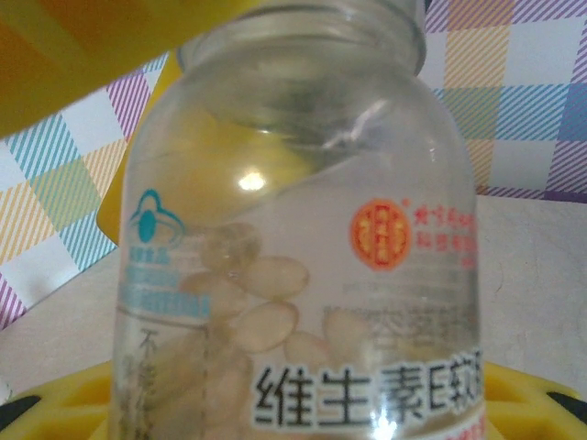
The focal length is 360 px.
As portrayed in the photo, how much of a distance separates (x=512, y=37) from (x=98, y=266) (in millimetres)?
736

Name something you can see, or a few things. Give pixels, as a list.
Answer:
- clear bottle (293, 229)

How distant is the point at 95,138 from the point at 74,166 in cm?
5.8

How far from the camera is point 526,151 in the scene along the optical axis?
1.957ft

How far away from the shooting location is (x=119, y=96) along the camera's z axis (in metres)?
0.615

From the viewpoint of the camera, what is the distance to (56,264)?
545mm

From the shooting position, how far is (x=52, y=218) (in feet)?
1.755

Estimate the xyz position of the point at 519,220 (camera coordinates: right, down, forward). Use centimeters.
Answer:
(34.3, -0.1, 52.9)

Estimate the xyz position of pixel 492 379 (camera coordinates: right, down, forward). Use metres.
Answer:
(0.040, 0.031, 0.069)

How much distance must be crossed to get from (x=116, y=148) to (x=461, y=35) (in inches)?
23.48

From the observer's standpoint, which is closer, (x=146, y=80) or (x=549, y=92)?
(x=549, y=92)

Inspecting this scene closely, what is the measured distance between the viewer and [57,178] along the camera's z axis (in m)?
0.535

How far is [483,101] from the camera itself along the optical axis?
59.0 cm

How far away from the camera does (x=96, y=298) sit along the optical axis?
0.515 metres

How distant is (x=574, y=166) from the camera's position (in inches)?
22.66

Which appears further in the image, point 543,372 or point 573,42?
point 573,42

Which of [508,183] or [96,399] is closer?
[96,399]

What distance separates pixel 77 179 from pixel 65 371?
11.58 inches
